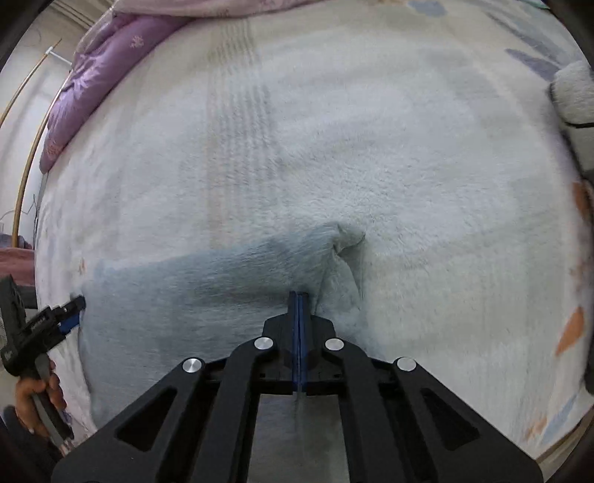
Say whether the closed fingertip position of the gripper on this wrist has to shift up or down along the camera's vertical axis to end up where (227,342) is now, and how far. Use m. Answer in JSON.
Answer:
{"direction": "down", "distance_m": 0.028}

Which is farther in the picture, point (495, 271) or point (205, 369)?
point (495, 271)

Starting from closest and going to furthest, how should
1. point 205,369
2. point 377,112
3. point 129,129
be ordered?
point 205,369 < point 377,112 < point 129,129

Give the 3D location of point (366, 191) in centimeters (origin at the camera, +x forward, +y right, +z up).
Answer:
(14.2, 4.3, 3.3)

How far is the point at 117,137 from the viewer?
0.220 m

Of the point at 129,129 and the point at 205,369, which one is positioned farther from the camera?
the point at 129,129

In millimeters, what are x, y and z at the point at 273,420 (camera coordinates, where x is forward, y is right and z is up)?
(122, -19, -123)

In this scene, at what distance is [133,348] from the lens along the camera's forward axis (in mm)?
147

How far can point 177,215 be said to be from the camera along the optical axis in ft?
0.575

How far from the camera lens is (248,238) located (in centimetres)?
15.3

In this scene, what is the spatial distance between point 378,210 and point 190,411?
14.1 centimetres

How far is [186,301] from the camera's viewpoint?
0.470 ft

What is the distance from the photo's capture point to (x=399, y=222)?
0.134 m

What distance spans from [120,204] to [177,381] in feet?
0.776

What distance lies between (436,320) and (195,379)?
0.134m

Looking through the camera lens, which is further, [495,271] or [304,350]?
[495,271]

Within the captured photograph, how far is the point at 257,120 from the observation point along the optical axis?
172 millimetres

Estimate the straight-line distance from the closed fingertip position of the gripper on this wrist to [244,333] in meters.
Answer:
0.041

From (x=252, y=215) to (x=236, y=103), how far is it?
11.8cm

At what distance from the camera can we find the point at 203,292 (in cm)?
14.1

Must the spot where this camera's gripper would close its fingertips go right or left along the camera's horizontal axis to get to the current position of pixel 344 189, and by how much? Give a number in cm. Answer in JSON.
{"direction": "right", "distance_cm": 2.8}

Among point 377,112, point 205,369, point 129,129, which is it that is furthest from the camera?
point 129,129

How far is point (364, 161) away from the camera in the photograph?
0.482ft

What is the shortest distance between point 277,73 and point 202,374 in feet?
0.782

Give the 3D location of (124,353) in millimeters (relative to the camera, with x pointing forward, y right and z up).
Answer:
(147, -165, -104)

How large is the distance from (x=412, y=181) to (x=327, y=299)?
3.75 inches

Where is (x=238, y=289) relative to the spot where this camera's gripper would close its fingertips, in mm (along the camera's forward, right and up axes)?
(7, -39, 7)
